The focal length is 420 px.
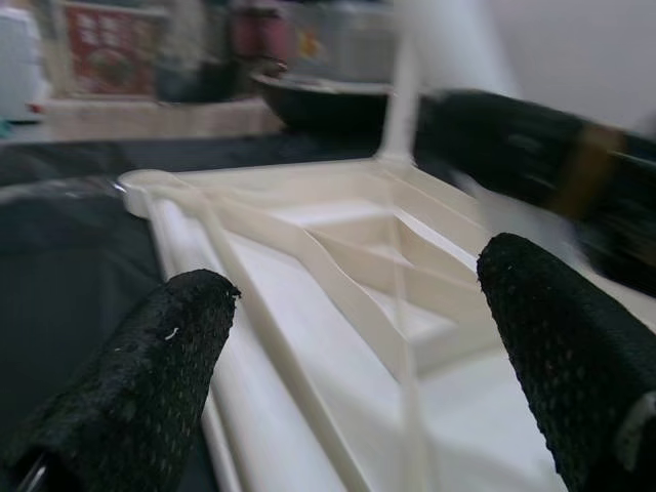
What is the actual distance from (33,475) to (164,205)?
40.6 cm

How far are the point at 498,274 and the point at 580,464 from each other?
40mm

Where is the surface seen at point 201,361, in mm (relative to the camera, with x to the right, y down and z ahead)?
(-26, 23, 81)

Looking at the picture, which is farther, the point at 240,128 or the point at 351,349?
the point at 240,128

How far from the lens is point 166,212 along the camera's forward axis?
417 millimetres

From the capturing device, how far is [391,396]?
0.233 m

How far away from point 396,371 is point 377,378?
0.013 m

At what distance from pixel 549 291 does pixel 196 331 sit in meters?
0.067

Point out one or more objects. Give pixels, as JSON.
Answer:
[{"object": "tabletop", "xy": [77, 261]}]

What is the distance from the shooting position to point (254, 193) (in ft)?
1.522

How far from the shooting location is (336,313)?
0.296 meters

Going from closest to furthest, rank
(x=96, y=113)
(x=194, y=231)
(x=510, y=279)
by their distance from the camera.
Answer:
1. (x=510, y=279)
2. (x=194, y=231)
3. (x=96, y=113)

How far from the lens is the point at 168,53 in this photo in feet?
2.974

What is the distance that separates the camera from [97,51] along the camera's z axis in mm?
867

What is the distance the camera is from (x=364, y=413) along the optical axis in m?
0.222

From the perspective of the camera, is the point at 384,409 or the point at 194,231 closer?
the point at 384,409

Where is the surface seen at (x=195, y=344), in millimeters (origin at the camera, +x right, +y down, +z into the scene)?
(-26, 19, 79)

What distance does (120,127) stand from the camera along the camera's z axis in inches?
36.15
